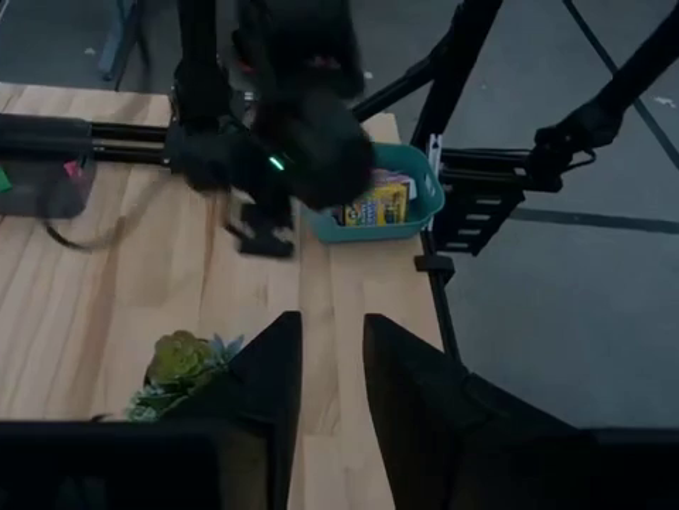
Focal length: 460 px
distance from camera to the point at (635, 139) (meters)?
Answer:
2.603 m.
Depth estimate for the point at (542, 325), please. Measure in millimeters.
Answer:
1752 mm.
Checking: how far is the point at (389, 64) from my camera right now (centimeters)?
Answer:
260.1 cm.
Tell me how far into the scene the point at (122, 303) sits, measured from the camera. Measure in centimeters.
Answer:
59.2 cm.
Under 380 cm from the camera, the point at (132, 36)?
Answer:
Yes.
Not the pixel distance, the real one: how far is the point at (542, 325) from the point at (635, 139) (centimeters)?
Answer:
148.7 cm.
